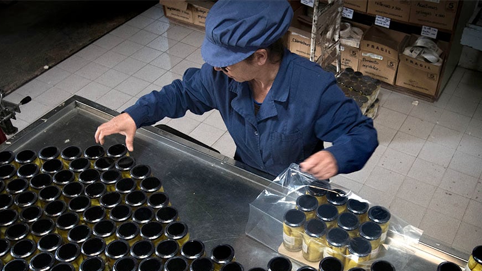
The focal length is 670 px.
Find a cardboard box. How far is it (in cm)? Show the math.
Position in the image: (420, 72)
Opposite edges: (401, 86), (448, 44)
Span in pixels = sqrt((448 - 401)**2 + (86 - 44)**2) = 63 px
Physical span ~ 36.1 cm
Depth = focal length * physical span / span in pixels = 670 * 36.1 / 63 = 383.9 cm
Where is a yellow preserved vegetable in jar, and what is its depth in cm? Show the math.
Position in the image: (293, 230)
Opposite edges: (292, 251), (295, 210)
Span in pixels = sqrt((295 - 292)**2 + (251 - 210)**2) = 41 px
Physical span ~ 11.0 cm
Depth = focal length * physical span / span in pixels = 670 * 11.0 / 41 = 179.8 cm
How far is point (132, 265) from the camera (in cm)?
167.0
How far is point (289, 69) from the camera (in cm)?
199.2
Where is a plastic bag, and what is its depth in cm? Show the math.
Position in the image: (287, 200)
Opposite edges: (252, 202), (414, 248)
Span in pixels = sqrt((414 - 252)**2 + (248 - 202)**2) = 168 px
Physical span ~ 46.2 cm
Depth = focal length * physical span / span in pixels = 670 * 46.2 / 168 = 184.3 cm
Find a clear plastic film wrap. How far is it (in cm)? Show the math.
Position in the image: (325, 239)
Opposite edges: (250, 205), (416, 246)
Span in pixels = sqrt((416 - 250)**2 + (246 - 205)**2) = 171 px
Physical span ~ 45.2 cm
Depth = focal length * physical span / span in pixels = 670 * 45.2 / 171 = 177.1 cm
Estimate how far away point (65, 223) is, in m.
1.79
